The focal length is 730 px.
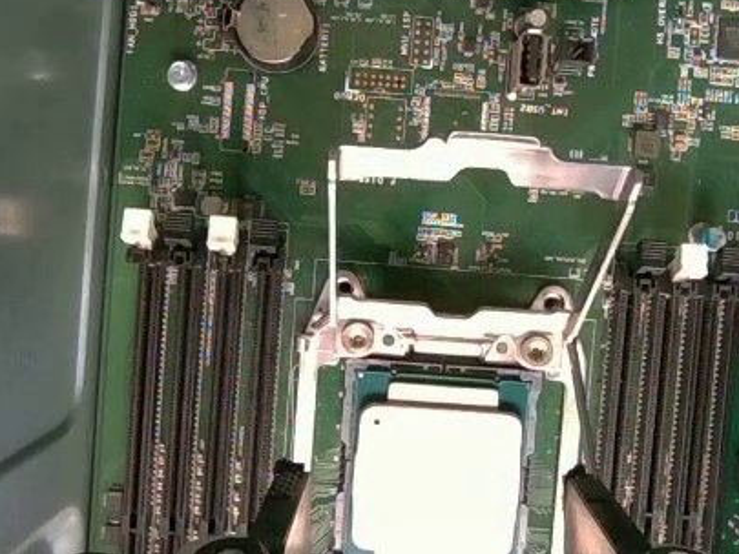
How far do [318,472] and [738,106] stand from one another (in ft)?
0.49

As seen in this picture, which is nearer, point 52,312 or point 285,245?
point 52,312

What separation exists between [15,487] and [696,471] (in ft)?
0.55

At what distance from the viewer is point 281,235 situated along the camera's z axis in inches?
7.49

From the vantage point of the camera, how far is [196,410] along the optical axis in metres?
0.19

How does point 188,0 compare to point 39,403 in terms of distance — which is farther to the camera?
point 188,0

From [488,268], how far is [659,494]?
0.08 metres

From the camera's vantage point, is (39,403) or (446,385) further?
(446,385)

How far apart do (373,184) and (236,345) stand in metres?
0.06

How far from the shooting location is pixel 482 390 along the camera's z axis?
18.8cm

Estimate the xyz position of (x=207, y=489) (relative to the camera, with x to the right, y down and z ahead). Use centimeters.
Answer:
(-4.3, 5.6, 19.5)

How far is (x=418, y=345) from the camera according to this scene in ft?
0.62

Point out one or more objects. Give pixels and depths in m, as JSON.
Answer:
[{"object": "cpu", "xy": [437, 489], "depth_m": 0.188}]

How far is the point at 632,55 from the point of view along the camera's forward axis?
18.9 cm

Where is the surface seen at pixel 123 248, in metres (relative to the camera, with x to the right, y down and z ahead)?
(-0.065, -0.008, 0.192)

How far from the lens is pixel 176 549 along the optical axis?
19.6 centimetres

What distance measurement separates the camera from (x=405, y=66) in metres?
0.19

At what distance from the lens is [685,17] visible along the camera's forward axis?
188 millimetres
